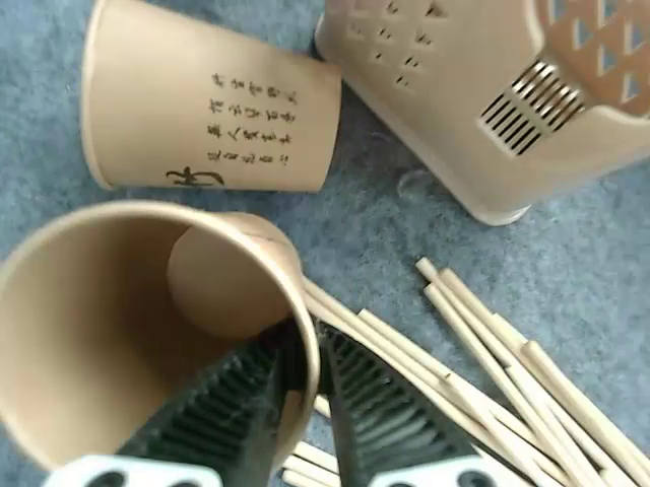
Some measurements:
Query: Measure the spot at column 437, row 120 to the spot at column 354, row 278, straight line. (in inches)
Result: roughly 3.2 inches
Query: Determine whether the basket located at column 477, row 101 or the spot at column 437, row 120 is closer to the camera.
Result: the basket located at column 477, row 101
Query: From where this photo was taken, how far away is the spot at column 589, row 292, in inches?
Result: roughly 9.1 inches
